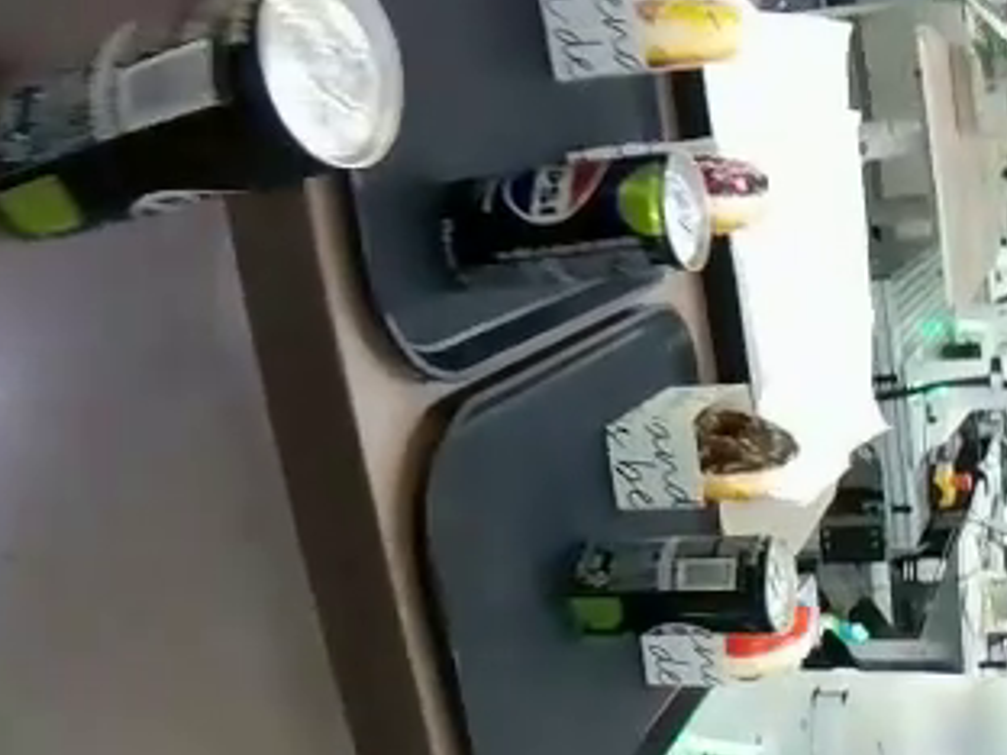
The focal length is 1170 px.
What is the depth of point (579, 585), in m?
0.607
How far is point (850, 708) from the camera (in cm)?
120.5
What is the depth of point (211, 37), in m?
0.234
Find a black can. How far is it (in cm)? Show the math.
Location: (589, 217)
Opposite edges: (443, 234), (706, 205)
Size in pixels = sqrt((706 - 443)**2 + (234 - 205)**2) = 265 px
True size ~ 11.9 cm
Depth = focal length * true size / size in pixels = 1170 * 11.9 / 265 = 52.5 cm
